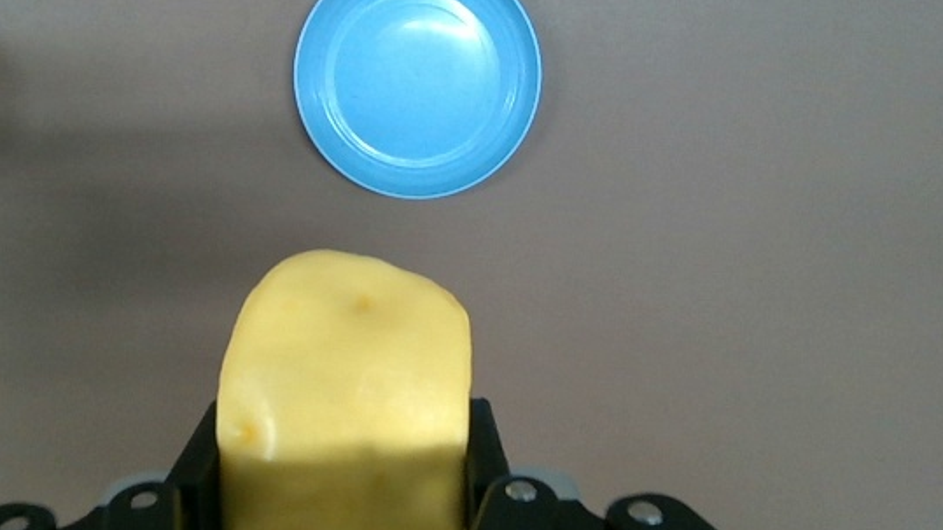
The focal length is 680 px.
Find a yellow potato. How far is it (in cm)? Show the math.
Pixel: (345, 382)
Edges: (217, 425), (468, 425)
Span in pixels = 468 − 217 = 251 px
True span ≈ 4.9 cm
Depth = focal length × true span ÷ span in pixels = 680 × 4.9 ÷ 251 = 13.3 cm
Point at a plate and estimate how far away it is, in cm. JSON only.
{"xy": [419, 60], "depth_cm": 55.5}
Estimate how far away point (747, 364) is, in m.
0.606
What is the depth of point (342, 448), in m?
0.126
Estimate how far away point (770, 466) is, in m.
0.626
